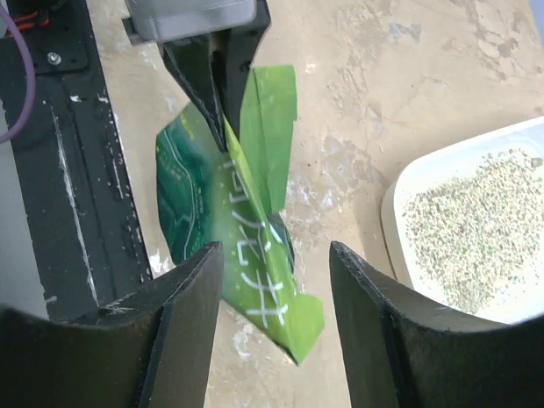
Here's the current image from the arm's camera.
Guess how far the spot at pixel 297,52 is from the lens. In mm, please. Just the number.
481
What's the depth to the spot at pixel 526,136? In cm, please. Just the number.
52.0
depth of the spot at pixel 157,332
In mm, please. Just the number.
71
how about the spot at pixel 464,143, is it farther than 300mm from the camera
yes
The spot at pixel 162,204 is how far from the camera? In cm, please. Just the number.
33.8
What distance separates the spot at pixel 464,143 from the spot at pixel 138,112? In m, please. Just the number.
0.407
